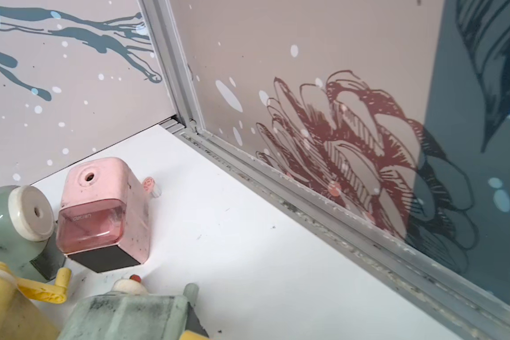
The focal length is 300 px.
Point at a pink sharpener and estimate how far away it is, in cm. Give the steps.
Pixel: (107, 215)
Endpoints: (103, 158), (103, 271)
Span in pixels = 271 − 158 = 113 px
Actual span ≈ 9.5 cm
Distance = focal length × actual span ÷ span in pixels = 300 × 9.5 ÷ 113 = 25.2 cm
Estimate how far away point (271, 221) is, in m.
0.288
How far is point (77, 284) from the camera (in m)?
0.278
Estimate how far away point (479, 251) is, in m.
0.234
